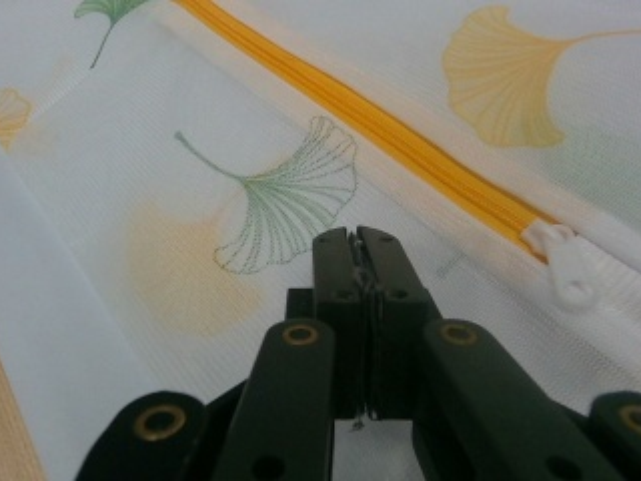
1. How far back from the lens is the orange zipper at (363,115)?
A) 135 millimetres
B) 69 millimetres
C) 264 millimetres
A) 135 millimetres
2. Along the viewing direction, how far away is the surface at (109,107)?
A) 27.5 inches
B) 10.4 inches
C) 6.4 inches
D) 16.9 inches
C) 6.4 inches
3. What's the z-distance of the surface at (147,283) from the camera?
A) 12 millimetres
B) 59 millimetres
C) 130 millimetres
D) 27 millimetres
C) 130 millimetres
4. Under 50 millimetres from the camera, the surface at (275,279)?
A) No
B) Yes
A) No
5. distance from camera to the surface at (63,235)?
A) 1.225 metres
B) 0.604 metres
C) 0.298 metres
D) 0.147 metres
D) 0.147 metres
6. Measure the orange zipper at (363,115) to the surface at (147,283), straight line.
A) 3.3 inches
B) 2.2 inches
A) 3.3 inches
